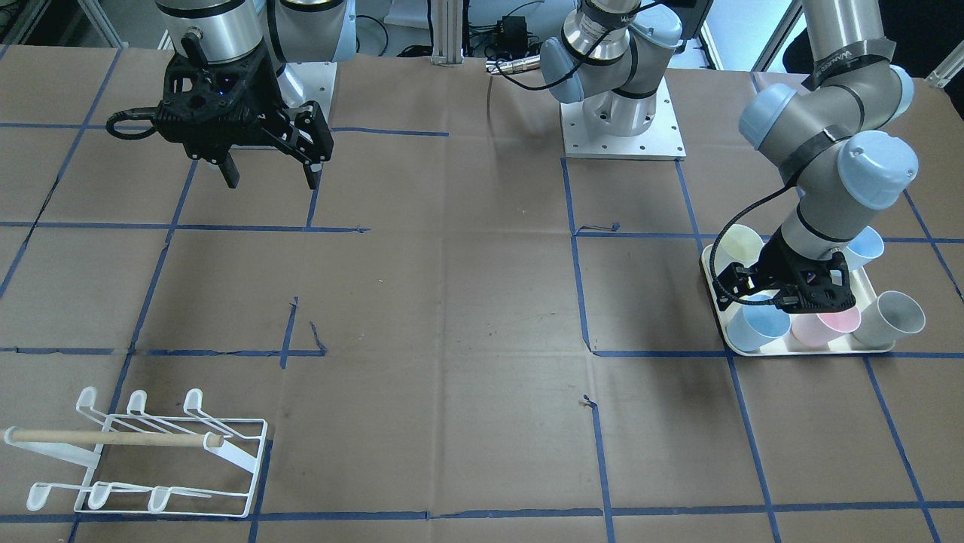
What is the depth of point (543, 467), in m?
0.77
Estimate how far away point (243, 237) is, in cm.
94.4
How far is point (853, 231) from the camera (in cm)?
60.5
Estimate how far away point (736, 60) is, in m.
2.47
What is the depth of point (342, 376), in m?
0.83
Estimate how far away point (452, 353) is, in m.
0.85
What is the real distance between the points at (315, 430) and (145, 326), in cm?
34.0
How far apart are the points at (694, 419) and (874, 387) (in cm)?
31.6
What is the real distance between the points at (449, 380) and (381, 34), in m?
1.94
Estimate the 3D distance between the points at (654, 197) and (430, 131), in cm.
47.5
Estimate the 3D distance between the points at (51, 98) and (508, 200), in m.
0.98
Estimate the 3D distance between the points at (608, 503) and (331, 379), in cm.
45.4
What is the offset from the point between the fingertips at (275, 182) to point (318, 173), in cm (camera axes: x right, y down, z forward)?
5.7, -0.7, -2.0
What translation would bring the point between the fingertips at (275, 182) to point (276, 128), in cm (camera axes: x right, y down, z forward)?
3.0, -4.2, -7.2
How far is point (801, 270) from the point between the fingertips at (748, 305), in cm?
15.7
